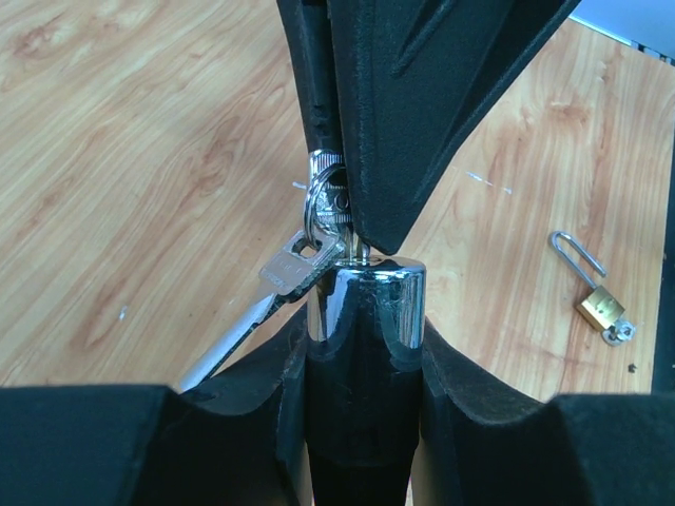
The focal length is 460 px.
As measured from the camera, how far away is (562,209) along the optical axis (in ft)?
1.259

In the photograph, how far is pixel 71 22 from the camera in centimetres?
40.3

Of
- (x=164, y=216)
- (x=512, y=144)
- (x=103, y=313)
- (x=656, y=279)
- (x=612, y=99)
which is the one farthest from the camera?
(x=612, y=99)

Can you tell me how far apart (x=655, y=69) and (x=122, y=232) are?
1.913 feet

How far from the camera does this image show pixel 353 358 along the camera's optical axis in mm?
89

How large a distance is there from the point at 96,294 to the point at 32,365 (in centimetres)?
5.2

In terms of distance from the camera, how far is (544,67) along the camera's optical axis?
471 mm

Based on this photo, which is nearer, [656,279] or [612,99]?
[656,279]

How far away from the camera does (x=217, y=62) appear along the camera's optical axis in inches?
16.00

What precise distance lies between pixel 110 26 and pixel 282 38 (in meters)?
0.148

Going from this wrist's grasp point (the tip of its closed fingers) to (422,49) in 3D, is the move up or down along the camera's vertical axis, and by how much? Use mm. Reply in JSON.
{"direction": "up", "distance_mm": 58}

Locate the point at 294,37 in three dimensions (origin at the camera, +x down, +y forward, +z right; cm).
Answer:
(-4.2, 9.0, -0.8)

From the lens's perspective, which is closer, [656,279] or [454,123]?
[454,123]

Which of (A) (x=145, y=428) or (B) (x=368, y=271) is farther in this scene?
(B) (x=368, y=271)

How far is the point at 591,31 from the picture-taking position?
1.702 ft

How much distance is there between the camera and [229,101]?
0.388m

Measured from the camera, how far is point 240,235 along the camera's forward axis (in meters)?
0.331

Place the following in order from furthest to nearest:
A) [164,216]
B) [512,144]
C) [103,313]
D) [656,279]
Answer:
[512,144], [656,279], [164,216], [103,313]

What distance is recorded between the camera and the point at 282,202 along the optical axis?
0.348 metres

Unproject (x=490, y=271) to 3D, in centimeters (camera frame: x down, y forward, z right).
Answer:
(1.4, 34.4, 11.9)

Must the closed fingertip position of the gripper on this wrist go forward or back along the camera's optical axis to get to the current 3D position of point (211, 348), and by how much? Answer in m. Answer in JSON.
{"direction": "forward", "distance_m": 0.135}

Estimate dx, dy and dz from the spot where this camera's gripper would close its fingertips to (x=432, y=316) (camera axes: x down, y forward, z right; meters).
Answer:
(0.025, 0.172, 0.059)

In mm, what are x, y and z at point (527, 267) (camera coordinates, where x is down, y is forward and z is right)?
(11, 351, 151)

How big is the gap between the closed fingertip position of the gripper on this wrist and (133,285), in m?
0.210

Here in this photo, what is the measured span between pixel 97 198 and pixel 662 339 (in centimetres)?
44.2

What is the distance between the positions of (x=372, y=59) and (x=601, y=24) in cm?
68.0
